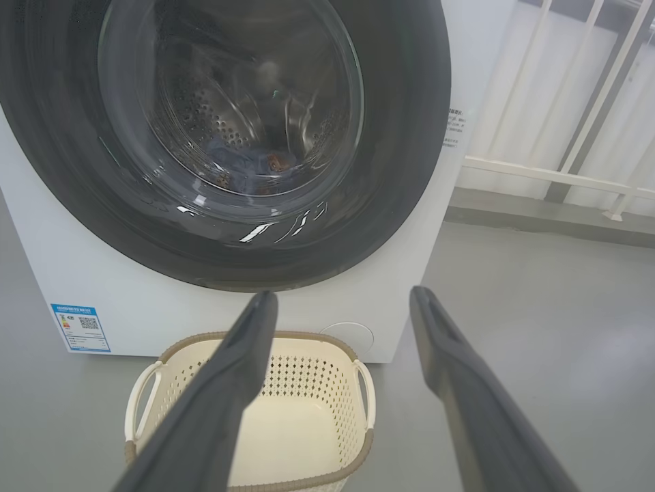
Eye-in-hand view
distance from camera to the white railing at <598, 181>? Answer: 1.342 m
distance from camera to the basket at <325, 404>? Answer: 0.567 m
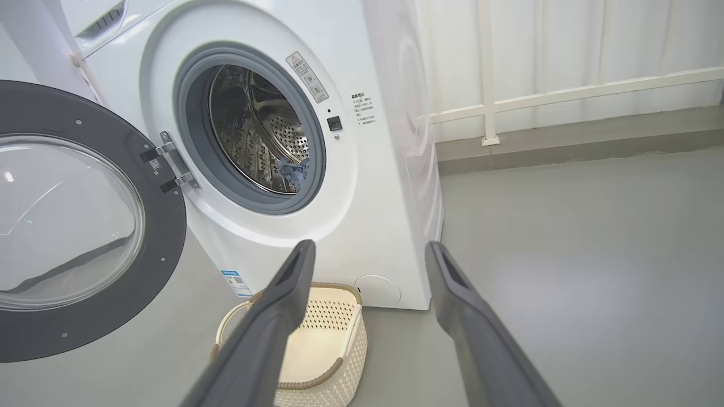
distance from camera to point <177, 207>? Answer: 0.586 m
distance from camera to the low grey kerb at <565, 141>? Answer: 1.048 m
